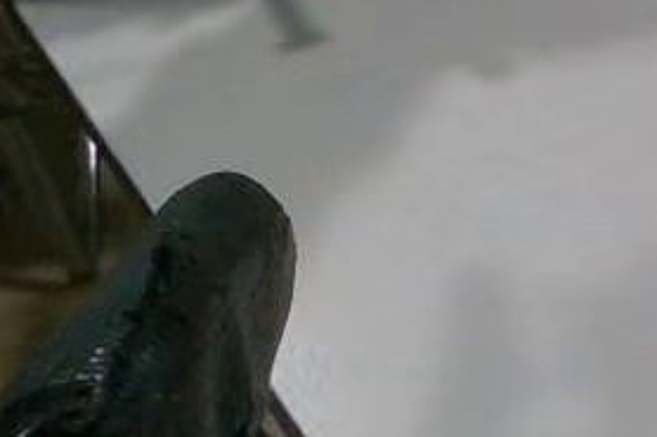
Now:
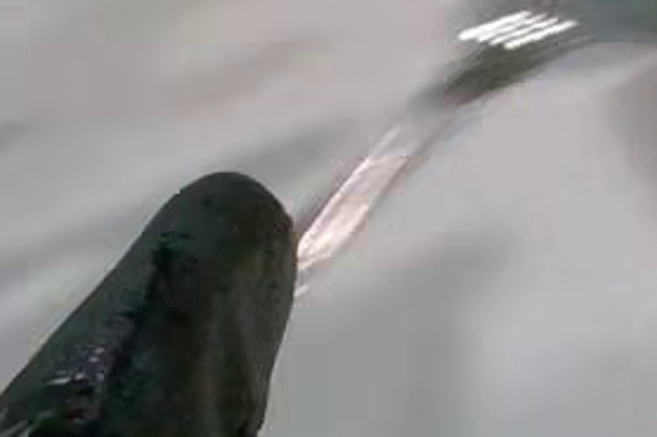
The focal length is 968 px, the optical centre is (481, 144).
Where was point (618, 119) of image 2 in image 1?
out of view
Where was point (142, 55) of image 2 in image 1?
out of view
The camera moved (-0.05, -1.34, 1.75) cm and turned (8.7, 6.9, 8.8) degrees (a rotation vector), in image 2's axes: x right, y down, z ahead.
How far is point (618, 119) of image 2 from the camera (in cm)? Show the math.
Match in image 1: out of view, so can't triangulate
Estimated depth: about 32.7 cm
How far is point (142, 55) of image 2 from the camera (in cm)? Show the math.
Match in image 1: out of view, so can't triangulate
Estimated depth: about 38.8 cm
